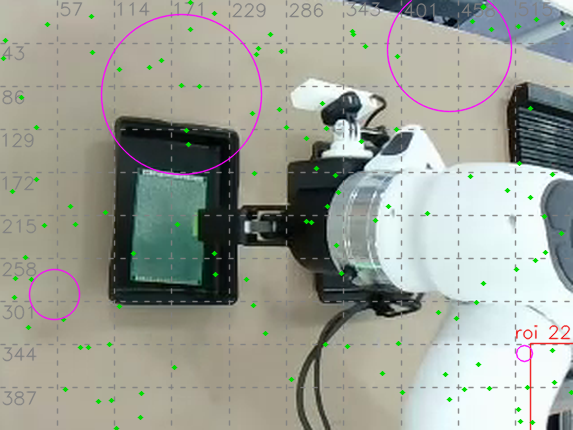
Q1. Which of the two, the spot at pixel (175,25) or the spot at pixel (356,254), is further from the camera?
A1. The spot at pixel (175,25)

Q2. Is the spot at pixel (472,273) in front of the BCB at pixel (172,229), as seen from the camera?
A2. Yes

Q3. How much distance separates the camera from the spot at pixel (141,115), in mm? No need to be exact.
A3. 684 mm

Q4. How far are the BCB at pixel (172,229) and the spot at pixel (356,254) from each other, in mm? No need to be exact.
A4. 301 mm

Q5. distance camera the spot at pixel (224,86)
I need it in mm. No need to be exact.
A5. 734 mm

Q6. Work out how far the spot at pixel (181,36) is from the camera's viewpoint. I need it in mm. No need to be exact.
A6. 716 mm

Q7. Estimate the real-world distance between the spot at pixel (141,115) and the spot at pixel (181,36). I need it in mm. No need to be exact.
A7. 107 mm

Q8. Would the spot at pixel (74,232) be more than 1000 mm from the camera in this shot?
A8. No

